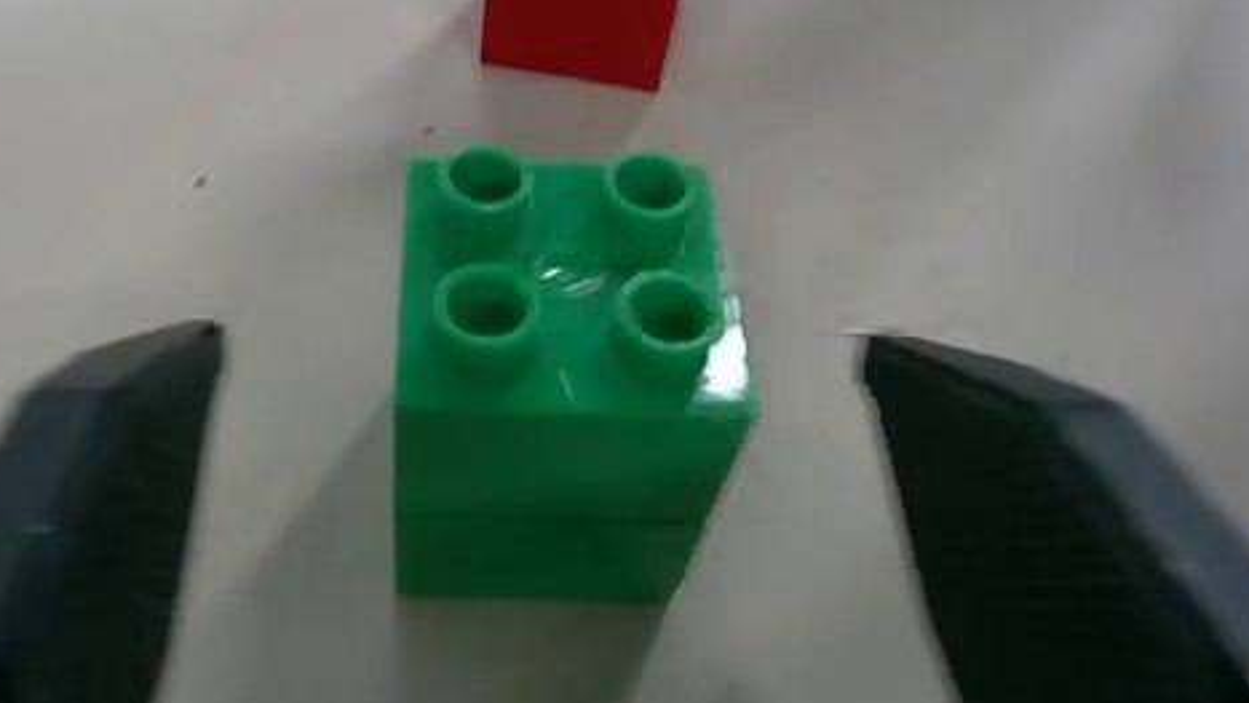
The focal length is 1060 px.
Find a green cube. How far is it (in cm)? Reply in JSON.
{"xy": [573, 399], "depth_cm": 9.2}
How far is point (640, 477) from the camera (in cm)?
9.9
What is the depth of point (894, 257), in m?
0.161
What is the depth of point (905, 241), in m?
0.163
